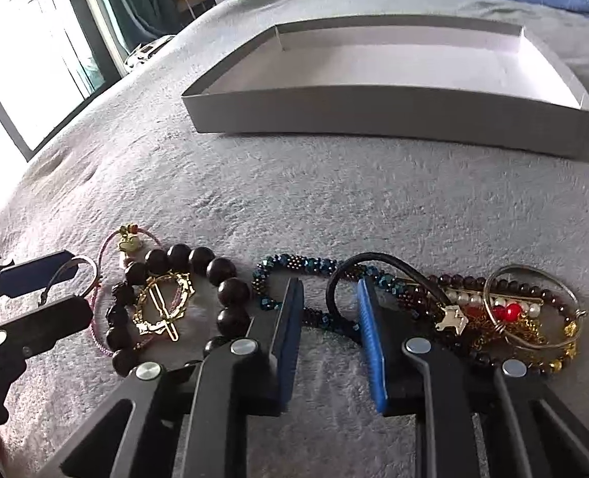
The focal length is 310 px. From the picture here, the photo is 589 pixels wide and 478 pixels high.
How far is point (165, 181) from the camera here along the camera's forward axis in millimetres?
216

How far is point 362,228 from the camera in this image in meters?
0.148

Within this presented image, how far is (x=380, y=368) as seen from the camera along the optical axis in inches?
2.85

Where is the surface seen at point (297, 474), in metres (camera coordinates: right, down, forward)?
(-0.002, 0.085, 0.089)

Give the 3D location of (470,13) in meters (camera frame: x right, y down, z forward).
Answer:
(0.260, -0.339, 0.324)

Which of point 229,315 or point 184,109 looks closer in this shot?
point 229,315

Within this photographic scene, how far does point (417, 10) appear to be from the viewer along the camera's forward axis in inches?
14.05

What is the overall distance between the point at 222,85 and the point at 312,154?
0.130m

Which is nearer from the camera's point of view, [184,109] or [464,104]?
[464,104]

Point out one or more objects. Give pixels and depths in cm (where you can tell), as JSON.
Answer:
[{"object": "silver bangle", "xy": [530, 311]}, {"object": "empty grey box", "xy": [383, 118], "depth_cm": 17.0}, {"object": "blue beaded strand", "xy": [291, 266]}]

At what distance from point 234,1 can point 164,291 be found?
2.286 feet

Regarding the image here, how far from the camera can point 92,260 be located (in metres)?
0.178

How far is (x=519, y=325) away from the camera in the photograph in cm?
9.0

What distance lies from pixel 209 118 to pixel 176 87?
0.584 feet

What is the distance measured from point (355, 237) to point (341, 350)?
0.181 ft

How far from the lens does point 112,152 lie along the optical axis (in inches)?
11.11

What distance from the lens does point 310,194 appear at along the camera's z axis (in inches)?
6.66

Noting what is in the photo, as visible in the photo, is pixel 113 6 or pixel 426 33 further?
pixel 113 6
